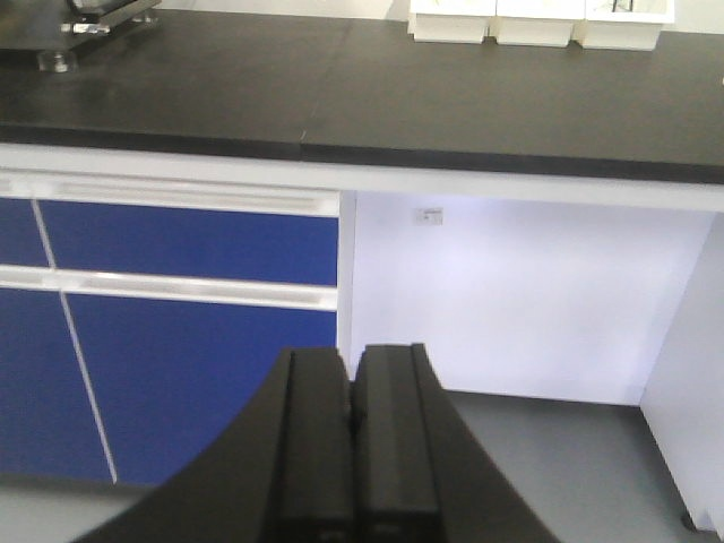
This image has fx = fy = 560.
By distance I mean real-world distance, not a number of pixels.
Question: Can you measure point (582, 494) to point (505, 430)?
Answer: 18.6 cm.

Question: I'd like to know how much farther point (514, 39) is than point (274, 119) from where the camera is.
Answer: 36.7 cm.

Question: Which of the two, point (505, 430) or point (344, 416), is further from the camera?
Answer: Point (505, 430).

